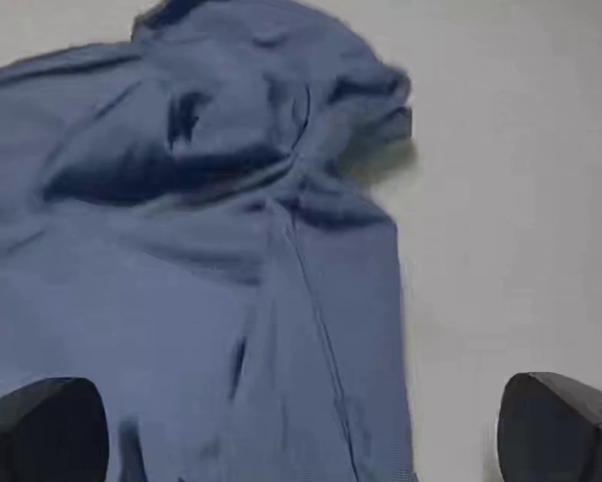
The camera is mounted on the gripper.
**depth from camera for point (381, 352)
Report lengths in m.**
0.15 m

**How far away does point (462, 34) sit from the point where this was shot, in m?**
0.34 m

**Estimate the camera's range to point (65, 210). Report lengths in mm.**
205 mm

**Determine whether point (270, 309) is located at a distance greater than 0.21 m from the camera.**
no

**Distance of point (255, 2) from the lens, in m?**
0.32 m

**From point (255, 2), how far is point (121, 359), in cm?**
29 cm

